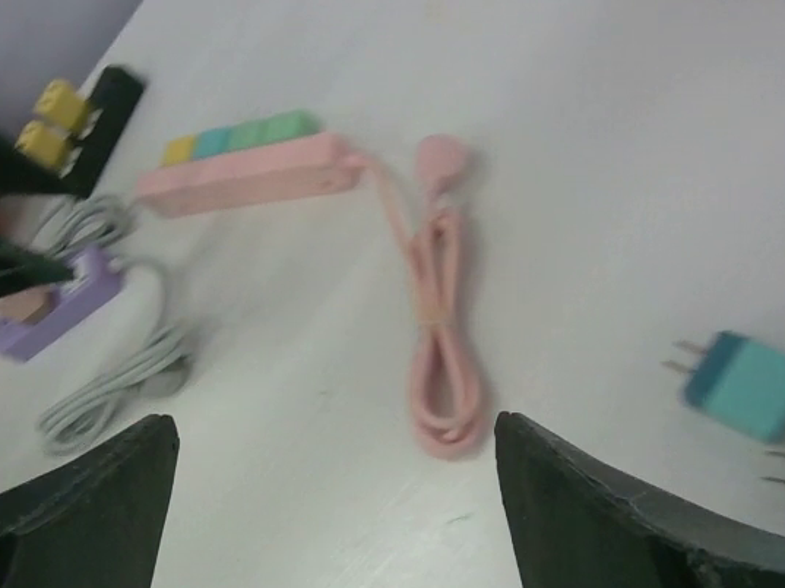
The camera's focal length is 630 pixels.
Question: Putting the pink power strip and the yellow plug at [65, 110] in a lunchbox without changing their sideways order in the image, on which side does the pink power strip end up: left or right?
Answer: right

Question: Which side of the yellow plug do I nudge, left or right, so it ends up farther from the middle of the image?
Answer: right

